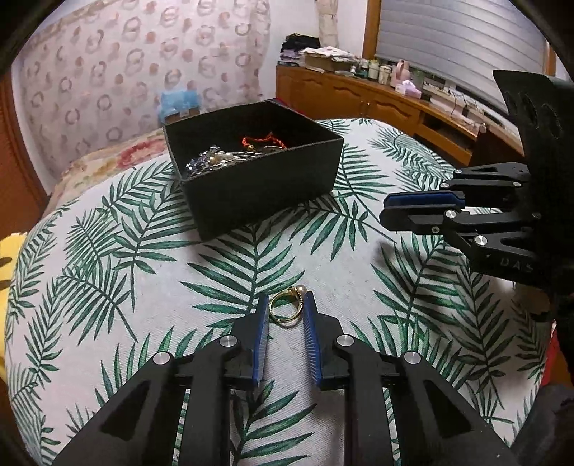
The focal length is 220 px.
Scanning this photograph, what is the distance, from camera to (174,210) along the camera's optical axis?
179 millimetres

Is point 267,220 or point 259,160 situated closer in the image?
point 259,160

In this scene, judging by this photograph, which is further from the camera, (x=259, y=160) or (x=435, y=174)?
(x=435, y=174)

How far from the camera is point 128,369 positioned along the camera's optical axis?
94 mm

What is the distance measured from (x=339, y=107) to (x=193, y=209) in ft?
5.341

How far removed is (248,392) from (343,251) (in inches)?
4.53

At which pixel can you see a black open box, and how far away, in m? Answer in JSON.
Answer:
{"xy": [258, 186], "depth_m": 0.148}

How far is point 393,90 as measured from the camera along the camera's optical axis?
1.042 meters

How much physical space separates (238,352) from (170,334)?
67mm

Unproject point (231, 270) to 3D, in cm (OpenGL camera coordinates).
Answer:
(-3.7, -1.8, -14.5)

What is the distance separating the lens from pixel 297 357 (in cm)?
11.2

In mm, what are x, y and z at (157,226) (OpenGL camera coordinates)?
(-112, 16, -167)

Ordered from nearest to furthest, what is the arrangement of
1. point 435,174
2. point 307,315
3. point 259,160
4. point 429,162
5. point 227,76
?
point 307,315 → point 259,160 → point 435,174 → point 429,162 → point 227,76

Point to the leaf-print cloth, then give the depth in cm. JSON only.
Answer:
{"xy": [359, 272], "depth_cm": 14.9}

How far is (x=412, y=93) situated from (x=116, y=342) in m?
1.583

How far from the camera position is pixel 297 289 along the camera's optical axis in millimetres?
138

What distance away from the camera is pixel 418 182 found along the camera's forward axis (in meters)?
0.233

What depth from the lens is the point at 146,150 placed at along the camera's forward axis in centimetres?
84.8

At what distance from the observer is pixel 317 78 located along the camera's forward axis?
137.6 cm
